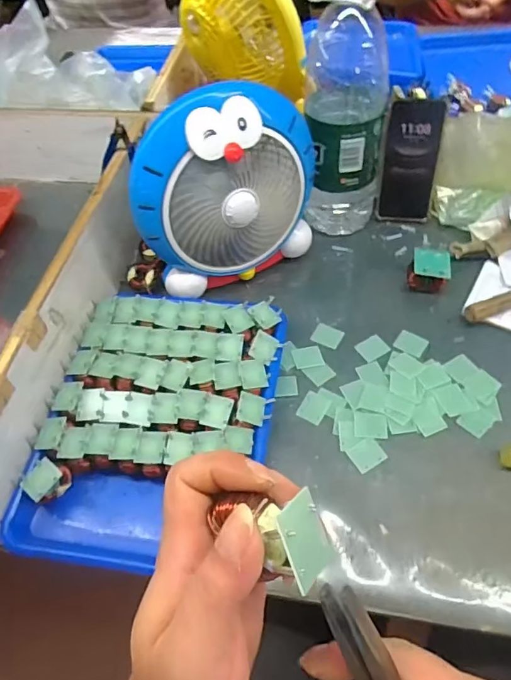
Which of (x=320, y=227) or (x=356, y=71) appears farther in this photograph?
(x=320, y=227)

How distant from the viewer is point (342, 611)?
0.22m

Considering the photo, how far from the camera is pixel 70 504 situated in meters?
0.52

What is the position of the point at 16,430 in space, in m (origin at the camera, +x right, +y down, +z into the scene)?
(-0.246, 0.093, 0.506)

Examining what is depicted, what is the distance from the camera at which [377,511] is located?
0.50 metres

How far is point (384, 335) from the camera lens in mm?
661

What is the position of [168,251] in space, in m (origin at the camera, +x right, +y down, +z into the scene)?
(-0.107, -0.109, 0.602)

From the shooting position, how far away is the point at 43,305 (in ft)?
1.75

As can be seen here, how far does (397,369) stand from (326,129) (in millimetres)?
310

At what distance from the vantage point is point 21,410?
51.3cm

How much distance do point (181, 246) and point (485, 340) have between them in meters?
0.40

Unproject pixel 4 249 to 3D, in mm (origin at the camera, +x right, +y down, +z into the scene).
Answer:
(-398, -144, 779)

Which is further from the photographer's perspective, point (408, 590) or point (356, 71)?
point (356, 71)

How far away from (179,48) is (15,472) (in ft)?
2.50

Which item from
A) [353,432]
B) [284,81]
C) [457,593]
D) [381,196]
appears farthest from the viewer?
[284,81]

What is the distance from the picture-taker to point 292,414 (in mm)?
567

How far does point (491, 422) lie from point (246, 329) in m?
0.30

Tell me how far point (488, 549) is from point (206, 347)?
357 millimetres

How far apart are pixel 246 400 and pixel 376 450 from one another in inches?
5.91

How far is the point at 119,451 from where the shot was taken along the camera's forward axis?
0.51 m

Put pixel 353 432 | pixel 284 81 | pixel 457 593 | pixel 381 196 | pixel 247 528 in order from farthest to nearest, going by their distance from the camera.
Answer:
1. pixel 284 81
2. pixel 381 196
3. pixel 353 432
4. pixel 457 593
5. pixel 247 528

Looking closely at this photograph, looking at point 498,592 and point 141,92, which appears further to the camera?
point 141,92

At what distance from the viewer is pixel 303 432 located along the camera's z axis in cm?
55.2
